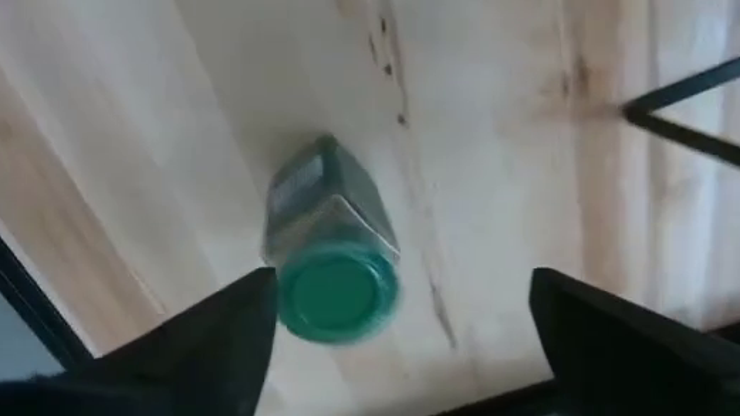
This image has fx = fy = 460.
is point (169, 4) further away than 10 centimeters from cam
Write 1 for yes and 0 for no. 1
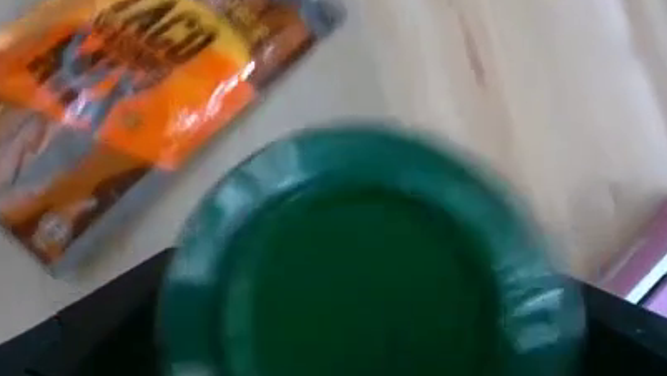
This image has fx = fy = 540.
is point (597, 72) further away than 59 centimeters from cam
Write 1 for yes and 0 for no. 0
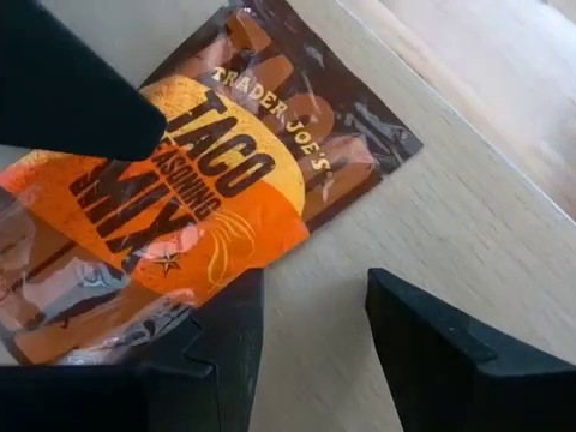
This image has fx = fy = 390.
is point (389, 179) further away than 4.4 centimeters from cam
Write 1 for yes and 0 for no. 1
